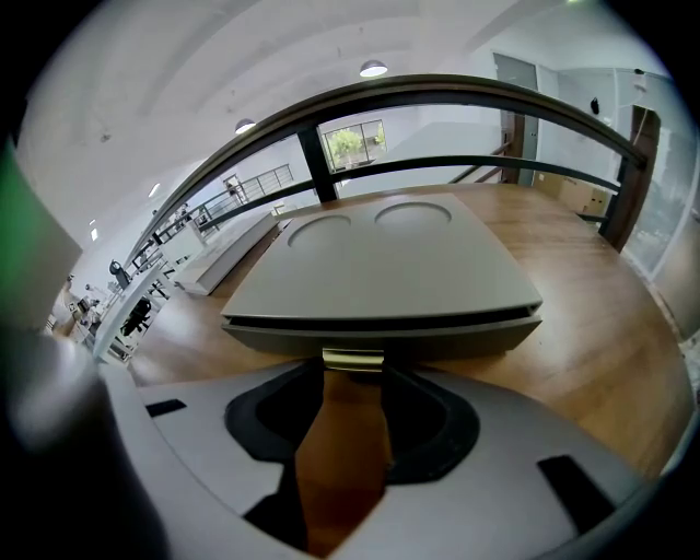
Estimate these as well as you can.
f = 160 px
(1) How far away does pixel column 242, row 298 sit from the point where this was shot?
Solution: 13.3 cm.
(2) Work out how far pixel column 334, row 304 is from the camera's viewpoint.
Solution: 10.4 cm.
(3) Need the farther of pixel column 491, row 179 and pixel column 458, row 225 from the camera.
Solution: Pixel column 491, row 179.
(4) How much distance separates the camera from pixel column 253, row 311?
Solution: 12.7 cm.
